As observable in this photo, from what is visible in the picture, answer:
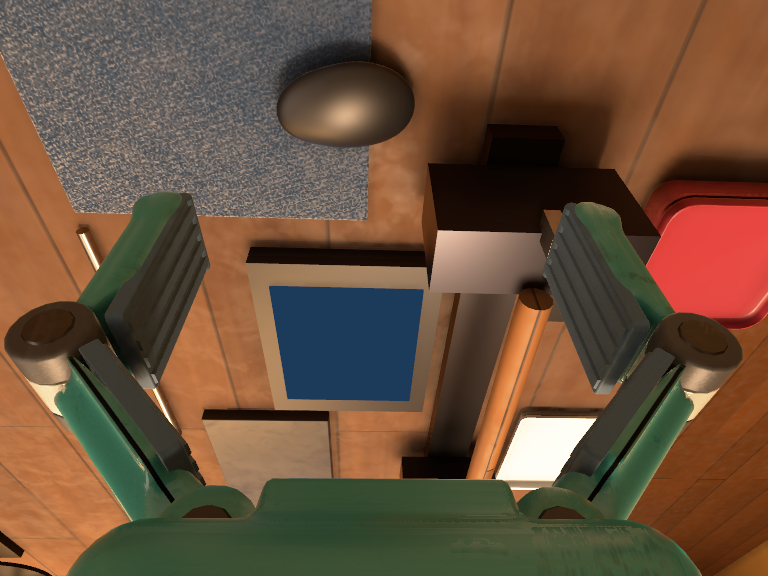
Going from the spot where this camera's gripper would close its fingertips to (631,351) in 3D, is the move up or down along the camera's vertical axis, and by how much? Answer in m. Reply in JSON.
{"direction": "down", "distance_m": 0.028}

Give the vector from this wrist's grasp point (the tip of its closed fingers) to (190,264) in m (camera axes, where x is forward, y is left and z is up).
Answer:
(-0.011, 0.048, -0.009)

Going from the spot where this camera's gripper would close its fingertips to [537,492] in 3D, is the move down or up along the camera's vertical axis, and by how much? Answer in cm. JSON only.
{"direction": "down", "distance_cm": 4.5}

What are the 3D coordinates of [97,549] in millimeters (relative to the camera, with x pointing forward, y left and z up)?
(52, 30, -28)

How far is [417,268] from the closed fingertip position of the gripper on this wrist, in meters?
0.358

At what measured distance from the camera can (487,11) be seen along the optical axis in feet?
1.173

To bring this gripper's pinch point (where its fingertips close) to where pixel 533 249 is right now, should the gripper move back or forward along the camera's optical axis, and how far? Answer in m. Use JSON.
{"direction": "forward", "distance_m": 0.221}

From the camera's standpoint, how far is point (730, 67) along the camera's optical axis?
0.386 metres

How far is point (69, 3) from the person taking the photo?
347 mm

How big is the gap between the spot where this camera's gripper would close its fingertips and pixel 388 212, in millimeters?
347

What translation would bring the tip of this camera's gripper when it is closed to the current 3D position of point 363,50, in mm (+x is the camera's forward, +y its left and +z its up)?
(234, 14, 164)

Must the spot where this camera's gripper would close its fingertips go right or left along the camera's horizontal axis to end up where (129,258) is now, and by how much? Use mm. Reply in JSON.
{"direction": "left", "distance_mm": 53}

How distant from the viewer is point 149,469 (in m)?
0.074

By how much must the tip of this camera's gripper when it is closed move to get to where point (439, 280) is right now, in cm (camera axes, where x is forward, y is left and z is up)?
(24.1, -4.4, -0.9)

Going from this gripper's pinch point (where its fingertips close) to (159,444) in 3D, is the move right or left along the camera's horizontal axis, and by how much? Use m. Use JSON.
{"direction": "left", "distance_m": 0.033}

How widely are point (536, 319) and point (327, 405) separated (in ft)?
1.214

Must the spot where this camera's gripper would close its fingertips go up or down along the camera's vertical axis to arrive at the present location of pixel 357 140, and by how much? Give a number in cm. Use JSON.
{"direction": "up", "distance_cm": 10.3}

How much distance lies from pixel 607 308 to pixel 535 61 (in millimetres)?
337

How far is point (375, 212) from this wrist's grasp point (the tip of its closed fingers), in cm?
34.6

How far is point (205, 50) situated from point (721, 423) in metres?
2.497
